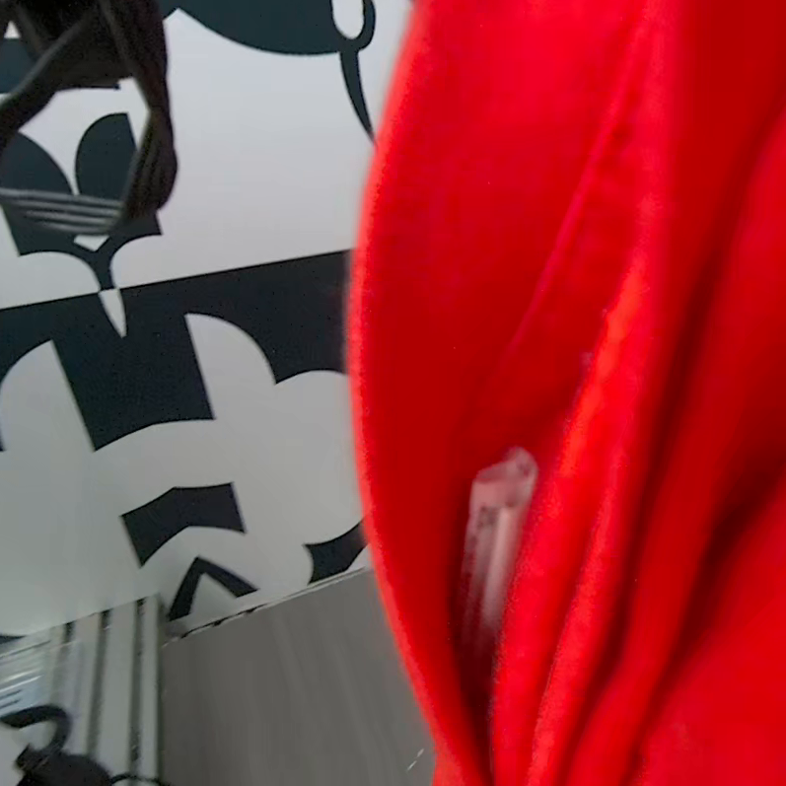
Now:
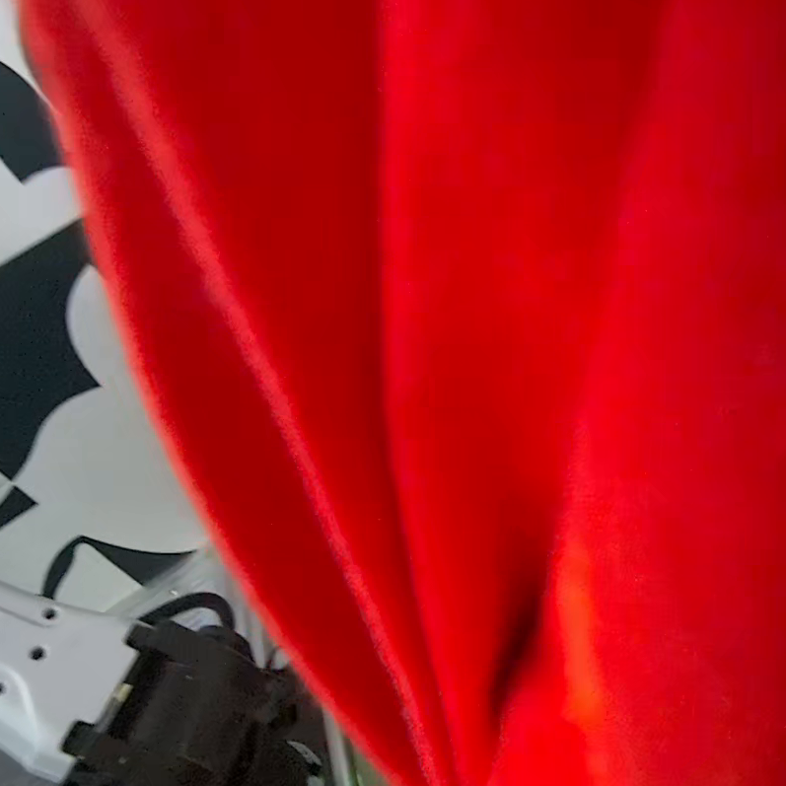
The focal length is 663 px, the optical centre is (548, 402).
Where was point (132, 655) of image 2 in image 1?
[17, 779]
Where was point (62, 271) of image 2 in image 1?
[22, 338]
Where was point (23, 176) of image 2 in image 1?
[24, 251]
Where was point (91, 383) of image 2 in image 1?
out of view
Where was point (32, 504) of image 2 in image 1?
out of view
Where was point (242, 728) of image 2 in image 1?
out of view
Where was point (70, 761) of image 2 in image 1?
out of view
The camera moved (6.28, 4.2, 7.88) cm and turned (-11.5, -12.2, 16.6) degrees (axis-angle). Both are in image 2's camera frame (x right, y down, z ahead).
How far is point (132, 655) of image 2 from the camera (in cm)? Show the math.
Match in image 1: (17, 779)
Lens distortion: small, but non-square pixels can throw off triangulation
Depth ~ 32.4 cm
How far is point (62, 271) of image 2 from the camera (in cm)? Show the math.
Match in image 1: (22, 338)
Lens distortion: small
With the camera's turn undone = (22, 338) rotated by (11.5, 12.2, -16.6) degrees = (199, 338)
Shift in x = 199 - 62 = 137 px
Pixels from centre = 199 - 548 = -349 px
Depth = (focal length * move right - pixels from centre * move ahead) / shift = (663 * 6.28 - (-349) * 7.88) / 137 = (4163.64 - (-2750.12)) / 137 = 6913.76 / 137 = 50.5 cm
